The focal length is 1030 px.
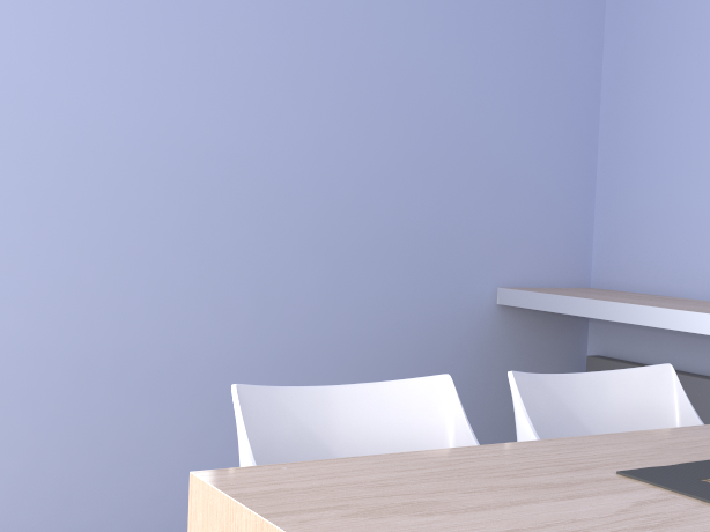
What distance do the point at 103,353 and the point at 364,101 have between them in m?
1.21

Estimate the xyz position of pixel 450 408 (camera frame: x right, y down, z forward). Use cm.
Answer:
(17, 26, 187)

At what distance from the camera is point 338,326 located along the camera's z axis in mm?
3466

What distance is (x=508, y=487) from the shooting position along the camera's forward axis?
1.38 metres

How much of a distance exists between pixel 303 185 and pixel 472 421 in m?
1.11

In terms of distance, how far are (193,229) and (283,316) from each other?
43cm

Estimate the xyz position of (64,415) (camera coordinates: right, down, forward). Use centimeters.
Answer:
(-86, 44, 301)

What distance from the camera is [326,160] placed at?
3405 millimetres

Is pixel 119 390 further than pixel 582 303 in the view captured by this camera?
No

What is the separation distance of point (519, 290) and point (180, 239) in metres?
1.26

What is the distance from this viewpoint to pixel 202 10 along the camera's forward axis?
124 inches

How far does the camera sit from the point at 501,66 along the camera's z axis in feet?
12.3

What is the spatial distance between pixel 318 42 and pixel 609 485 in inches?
88.7

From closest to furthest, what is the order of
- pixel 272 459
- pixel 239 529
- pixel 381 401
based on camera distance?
pixel 239 529
pixel 272 459
pixel 381 401

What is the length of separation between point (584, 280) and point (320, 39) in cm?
144

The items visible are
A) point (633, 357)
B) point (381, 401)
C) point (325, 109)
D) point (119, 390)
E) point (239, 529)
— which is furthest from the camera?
point (633, 357)

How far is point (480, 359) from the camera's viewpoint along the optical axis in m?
3.78

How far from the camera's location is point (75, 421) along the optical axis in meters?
3.02

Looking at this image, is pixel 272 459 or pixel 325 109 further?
pixel 325 109

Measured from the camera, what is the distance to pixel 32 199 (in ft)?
9.59

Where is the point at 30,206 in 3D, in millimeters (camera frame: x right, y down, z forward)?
(-930, -171, 2921)

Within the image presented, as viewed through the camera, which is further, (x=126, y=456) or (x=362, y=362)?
(x=362, y=362)

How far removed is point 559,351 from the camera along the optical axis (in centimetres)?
398
